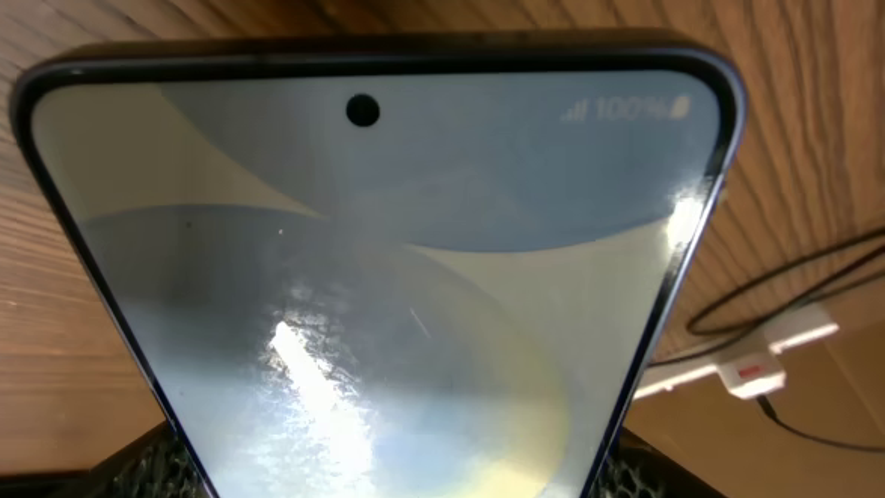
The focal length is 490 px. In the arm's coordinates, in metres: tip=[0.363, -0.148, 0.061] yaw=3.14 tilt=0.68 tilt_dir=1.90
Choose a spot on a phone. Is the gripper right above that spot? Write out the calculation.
Phone: at (383, 219)
Where the gripper would land: (398, 445)
Error right in the image ≈ 0.003 m
Error up in the image ≈ 0.050 m
Image right, in the arm's axes = (cos(yaw), sin(yaw)) = (cos(3.14), sin(3.14)) = (-1.000, 0.002)
Image up, in the arm's axes = (-sin(yaw), cos(yaw)) = (-0.002, -1.000)
Move = error right × image right + error up × image up = 0.003 × (-1.000, 0.002) + 0.050 × (-0.002, -1.000) = (-0.003, -0.050) m
Goal = tip + move = (0.363, -0.148) + (-0.003, -0.050) = (0.360, -0.198) m
Length of the move = √((-0.003)² + (-0.050)²) = 0.050 m
Lined up (within 0.02 m)? 0.050 ≥ 0.02, so no
